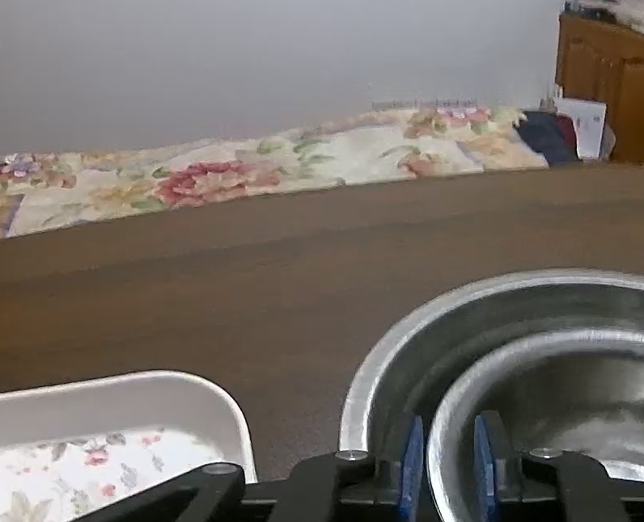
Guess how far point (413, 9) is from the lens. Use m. I'd say 2.078 m.
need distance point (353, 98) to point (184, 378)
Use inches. Close to 82.6 in.
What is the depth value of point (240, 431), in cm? About 20.9 cm.
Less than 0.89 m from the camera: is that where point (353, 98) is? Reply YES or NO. NO
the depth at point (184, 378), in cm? Point (184, 378) sits about 22.5 cm away.
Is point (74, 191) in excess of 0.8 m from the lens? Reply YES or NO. YES
